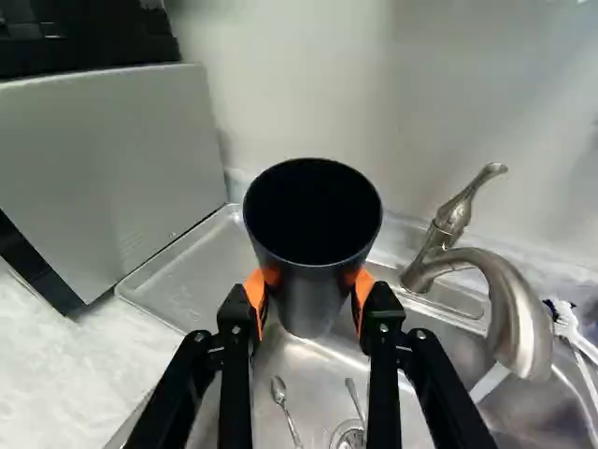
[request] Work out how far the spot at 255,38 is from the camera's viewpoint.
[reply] 40.4 centimetres
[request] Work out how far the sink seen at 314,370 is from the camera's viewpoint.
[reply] 51.3 centimetres
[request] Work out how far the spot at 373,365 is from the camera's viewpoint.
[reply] 10.5 centimetres
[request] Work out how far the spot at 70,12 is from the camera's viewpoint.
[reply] 23.8 centimetres
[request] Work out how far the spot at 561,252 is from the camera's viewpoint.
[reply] 40.7 centimetres
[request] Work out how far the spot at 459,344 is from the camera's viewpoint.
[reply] 42.2 centimetres
